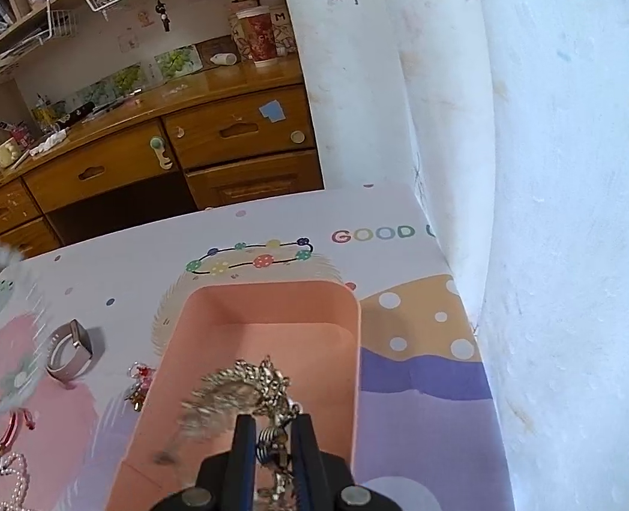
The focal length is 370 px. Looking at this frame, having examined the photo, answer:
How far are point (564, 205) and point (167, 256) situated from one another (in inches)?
14.98

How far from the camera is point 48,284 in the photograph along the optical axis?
1.322ft

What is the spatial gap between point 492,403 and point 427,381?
0.049 metres

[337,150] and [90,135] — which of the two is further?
[90,135]

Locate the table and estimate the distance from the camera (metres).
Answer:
[388, 215], 0.385 metres

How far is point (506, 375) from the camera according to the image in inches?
6.99

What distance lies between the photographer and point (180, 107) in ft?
2.465

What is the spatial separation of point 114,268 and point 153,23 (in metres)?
1.119

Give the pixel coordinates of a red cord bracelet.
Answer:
(11, 426)

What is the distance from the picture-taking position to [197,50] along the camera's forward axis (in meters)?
1.114

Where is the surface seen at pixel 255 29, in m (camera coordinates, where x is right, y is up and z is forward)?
(-0.128, 0.599, 0.817)

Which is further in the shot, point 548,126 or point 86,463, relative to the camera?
point 86,463

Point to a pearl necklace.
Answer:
[19,507]

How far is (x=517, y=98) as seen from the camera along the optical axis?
0.359 ft

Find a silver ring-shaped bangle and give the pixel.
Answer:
(71,351)

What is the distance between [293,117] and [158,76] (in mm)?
740

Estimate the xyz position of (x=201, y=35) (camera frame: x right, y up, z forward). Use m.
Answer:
(-0.355, 0.794, 1.081)

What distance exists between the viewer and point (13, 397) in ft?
0.854

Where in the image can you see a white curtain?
(598, 215)

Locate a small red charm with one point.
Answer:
[141,381]

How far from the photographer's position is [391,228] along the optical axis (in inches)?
14.49

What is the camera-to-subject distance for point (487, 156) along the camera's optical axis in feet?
0.820

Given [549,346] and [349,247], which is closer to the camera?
[549,346]
